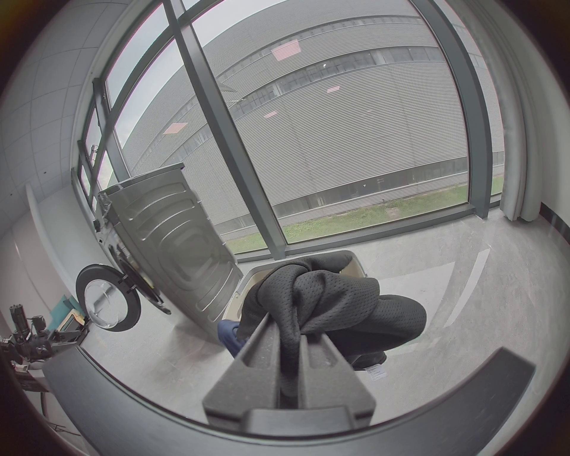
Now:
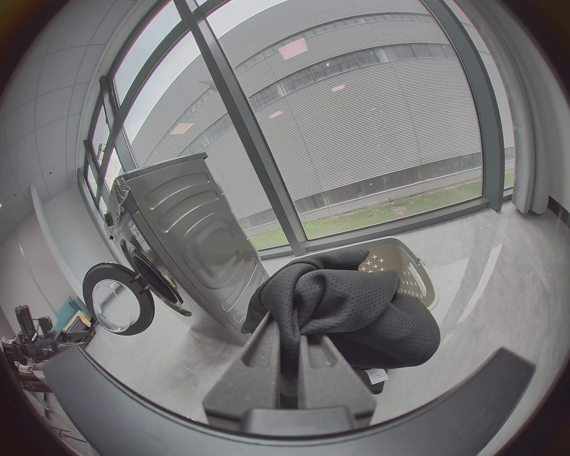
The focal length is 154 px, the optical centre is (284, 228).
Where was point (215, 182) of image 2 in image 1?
[191, 191]
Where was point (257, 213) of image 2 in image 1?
[239, 217]
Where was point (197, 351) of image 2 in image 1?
[180, 348]
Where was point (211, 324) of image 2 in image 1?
[190, 323]
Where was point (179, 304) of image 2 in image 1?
[160, 303]
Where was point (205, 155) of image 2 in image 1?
[182, 165]
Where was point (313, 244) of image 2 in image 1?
[294, 247]
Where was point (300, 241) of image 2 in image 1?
[278, 245]
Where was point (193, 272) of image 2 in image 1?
[168, 275]
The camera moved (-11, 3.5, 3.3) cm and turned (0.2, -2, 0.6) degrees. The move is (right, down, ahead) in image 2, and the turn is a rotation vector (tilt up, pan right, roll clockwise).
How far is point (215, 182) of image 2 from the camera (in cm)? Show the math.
Match in image 1: (191, 191)
Lens distortion: too large to triangulate
Depth: about 63.3 cm
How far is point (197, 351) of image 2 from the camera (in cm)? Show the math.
Match in image 1: (180, 348)
Lens distortion: too large to triangulate
Depth: about 65.9 cm
